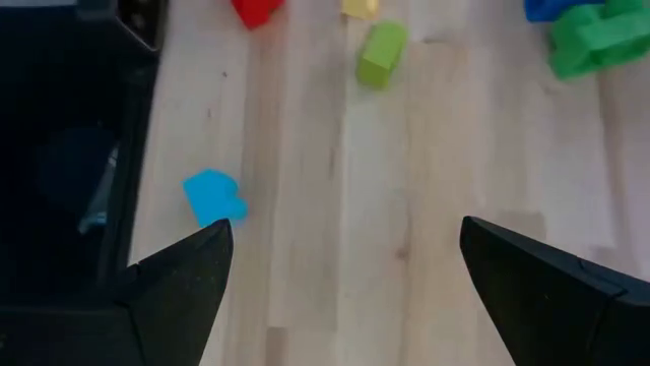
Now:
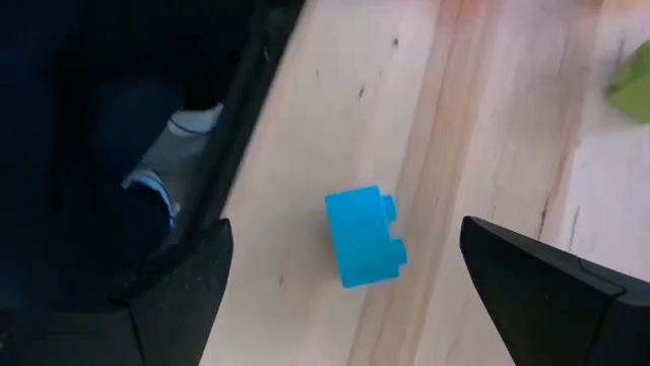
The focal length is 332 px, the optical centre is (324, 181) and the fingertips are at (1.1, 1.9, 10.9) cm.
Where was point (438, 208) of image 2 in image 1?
[269, 174]
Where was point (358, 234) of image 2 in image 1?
[208, 200]
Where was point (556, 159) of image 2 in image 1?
[334, 125]
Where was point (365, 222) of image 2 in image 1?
[210, 192]
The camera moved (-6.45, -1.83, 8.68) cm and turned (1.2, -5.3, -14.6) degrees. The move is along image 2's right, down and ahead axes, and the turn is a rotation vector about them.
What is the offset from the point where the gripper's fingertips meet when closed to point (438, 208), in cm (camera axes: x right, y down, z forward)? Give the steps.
Same point in image 1: (269, 174)
Lens distortion: small
Corrected for the turn = (269, 174) rotated by (-1.2, 5.3, 14.6) degrees = (302, 171)
Parallax in x = 302 - 438 = -136 px
Pixels from centre = 302 - 324 = -22 px
Depth = (focal length · move right - pixels from centre · move ahead) / parallax = (332 · (-6.45) - (-22) · 8.68) / (-136) = (-2141.4 - (-190.96)) / (-136) = -1950.44 / (-136) = 14.3 cm
Right of the camera = (x - centre x) · depth / focal length = (438 - 324) · 14.3 / 332 = 4.9 cm
Down from the camera = (y - centre y) · depth / focal length = (208 - 181) · 14.3 / 332 = 1.2 cm
From the fingertips = (right, down, depth) - fingertips = (4.9, 1.2, 14.3) - (1.1, 1.9, 10.9) = (3.8, -0.7, 3.4) cm
Would the fingertips close on that exact spot? no
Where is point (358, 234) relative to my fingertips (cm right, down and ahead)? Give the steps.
Same point in image 1: (208, 200)
Lens distortion: small
Corrected for the turn = (208, 200) rotated by (-1.2, 5.3, 14.6) degrees = (239, 181)
Parallax in x = 239 - 358 = -119 px
Pixels from centre = 239 - 324 = -85 px
Depth = (focal length · move right - pixels from centre · move ahead) / parallax = (332 · (-6.45) - (-85) · 8.68) / (-119) = (-2141.4 - (-737.8)) / (-119) = -1403.6 / (-119) = 11.8 cm
Right of the camera = (x - centre x) · depth / focal length = (358 - 324) · 11.8 / 332 = 1.2 cm
Down from the camera = (y - centre y) · depth / focal length = (234 - 181) · 11.8 / 332 = 1.9 cm
From the fingertips = (right, down, depth) - fingertips = (1.2, 1.9, 11.8) - (1.1, 1.9, 10.9) = (0.1, 0.0, 0.9) cm
Would the fingertips close on that exact spot? maybe
